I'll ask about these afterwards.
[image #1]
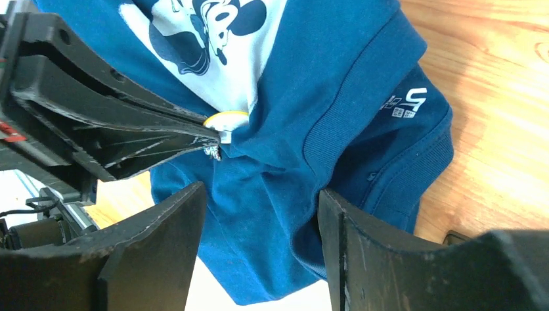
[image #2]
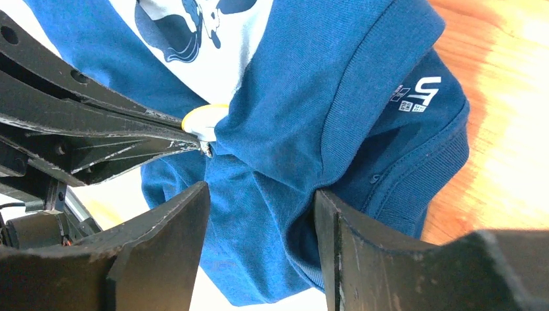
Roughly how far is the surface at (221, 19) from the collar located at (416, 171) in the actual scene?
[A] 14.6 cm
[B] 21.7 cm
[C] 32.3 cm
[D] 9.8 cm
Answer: A
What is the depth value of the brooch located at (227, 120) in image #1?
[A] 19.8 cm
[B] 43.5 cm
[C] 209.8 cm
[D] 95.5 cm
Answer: A
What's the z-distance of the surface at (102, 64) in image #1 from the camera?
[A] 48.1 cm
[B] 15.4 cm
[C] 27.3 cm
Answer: B
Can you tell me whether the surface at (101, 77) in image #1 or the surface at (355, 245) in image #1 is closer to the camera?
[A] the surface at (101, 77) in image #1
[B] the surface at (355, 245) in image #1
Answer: B
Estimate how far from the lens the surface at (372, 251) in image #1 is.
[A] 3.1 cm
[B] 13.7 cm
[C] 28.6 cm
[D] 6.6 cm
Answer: D
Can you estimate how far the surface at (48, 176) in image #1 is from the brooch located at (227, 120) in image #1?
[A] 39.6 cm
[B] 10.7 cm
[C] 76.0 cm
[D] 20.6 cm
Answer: B
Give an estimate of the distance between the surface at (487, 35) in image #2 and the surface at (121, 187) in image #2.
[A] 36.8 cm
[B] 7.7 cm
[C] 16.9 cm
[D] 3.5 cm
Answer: A
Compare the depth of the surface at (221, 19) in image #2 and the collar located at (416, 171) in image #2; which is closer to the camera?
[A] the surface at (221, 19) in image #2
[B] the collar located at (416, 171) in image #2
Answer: B
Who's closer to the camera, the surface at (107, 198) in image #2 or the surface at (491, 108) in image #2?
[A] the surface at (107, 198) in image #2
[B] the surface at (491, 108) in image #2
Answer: B
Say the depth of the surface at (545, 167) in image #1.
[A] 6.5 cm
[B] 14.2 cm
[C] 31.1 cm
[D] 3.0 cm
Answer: B
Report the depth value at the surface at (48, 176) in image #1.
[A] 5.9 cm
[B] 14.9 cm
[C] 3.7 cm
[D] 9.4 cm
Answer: B
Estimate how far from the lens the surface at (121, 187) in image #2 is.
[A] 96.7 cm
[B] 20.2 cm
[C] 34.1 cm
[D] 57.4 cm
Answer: C
